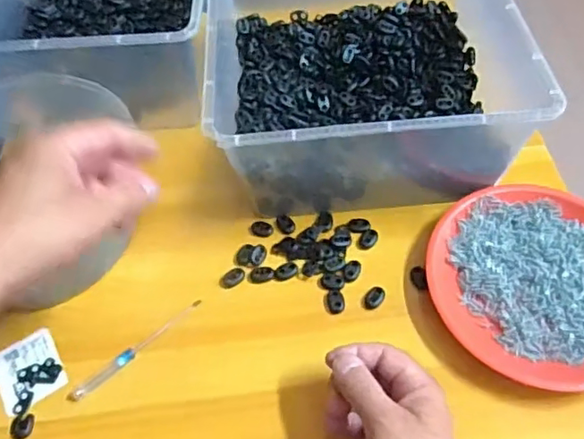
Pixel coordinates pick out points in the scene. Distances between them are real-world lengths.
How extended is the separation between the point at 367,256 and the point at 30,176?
31.6 centimetres

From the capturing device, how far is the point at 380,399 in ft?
1.289

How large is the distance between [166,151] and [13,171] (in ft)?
0.920

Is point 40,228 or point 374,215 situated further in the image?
point 374,215

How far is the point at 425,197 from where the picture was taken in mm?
573

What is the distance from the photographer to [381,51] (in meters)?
0.646

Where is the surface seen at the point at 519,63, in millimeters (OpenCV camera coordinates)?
(210, -144, 504)

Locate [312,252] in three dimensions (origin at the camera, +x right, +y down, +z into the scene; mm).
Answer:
(20, 31, 544)

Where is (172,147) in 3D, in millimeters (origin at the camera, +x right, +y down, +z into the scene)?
(-124, -76, 594)

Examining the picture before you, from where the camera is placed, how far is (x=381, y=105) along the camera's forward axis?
1.995 ft

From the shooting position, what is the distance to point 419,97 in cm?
60.1

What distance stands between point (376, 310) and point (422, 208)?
0.400ft

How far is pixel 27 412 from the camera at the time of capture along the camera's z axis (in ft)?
1.579

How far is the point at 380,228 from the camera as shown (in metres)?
0.556

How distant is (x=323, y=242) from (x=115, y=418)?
0.756 feet

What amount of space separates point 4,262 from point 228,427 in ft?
0.796

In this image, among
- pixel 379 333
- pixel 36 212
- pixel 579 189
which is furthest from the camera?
pixel 579 189

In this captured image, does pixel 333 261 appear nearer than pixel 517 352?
No

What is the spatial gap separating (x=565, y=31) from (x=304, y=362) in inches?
71.89

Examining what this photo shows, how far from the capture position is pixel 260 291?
1.728ft

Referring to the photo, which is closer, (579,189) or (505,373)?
(505,373)

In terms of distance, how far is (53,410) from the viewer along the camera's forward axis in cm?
48.2

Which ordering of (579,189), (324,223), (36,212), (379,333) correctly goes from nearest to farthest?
(36,212), (379,333), (324,223), (579,189)
